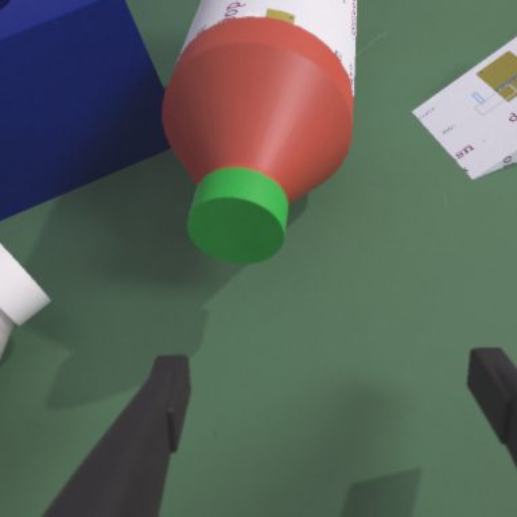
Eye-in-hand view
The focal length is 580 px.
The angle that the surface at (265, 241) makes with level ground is 90°.
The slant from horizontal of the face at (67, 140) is 90°.
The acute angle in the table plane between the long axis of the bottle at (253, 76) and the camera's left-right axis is 83°.
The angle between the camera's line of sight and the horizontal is 46°.
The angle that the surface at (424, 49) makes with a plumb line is 90°.
